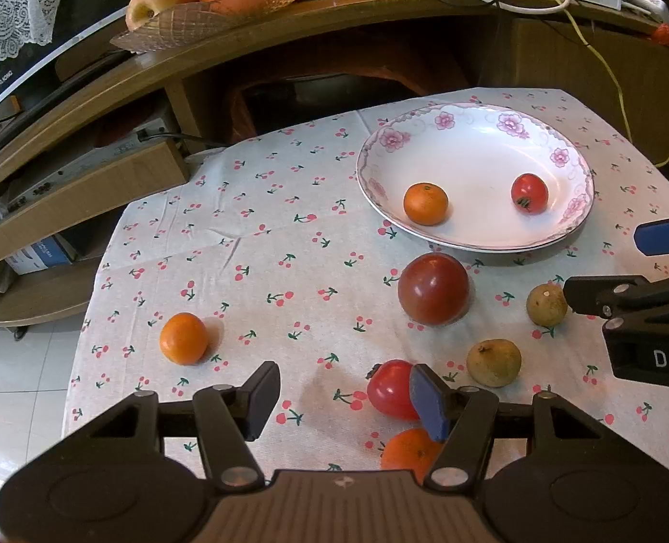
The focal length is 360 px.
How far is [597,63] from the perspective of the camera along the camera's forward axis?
0.32m

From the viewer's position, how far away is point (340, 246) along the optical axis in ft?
0.84

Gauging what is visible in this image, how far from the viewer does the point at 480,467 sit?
6.0 cm

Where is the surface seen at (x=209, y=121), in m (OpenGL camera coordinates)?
(-0.150, 0.180, -0.383)

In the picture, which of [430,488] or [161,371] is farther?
[161,371]

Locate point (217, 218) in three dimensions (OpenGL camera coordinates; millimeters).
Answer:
(-103, 47, -303)

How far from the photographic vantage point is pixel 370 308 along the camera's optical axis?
0.22 m

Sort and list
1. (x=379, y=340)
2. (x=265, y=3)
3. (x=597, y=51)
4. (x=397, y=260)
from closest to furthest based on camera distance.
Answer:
(x=379, y=340)
(x=397, y=260)
(x=265, y=3)
(x=597, y=51)

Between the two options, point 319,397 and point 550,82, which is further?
point 550,82

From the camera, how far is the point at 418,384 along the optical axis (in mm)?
129

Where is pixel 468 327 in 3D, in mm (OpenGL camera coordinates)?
(79, -32, -199)

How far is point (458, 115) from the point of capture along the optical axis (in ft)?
0.96

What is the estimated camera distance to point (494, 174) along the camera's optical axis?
26.3 cm

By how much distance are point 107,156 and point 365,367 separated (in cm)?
38.2

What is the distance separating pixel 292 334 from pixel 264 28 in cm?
28.0

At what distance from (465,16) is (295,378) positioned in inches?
21.49

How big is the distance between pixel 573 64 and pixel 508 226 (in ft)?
1.07

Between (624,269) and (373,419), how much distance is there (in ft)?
0.66

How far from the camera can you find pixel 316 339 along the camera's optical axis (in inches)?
8.43

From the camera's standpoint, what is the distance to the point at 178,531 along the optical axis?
0.04 metres

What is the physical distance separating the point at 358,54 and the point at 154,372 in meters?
0.41

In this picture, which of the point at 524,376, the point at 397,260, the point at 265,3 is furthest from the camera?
the point at 265,3

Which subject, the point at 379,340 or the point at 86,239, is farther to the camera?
the point at 86,239
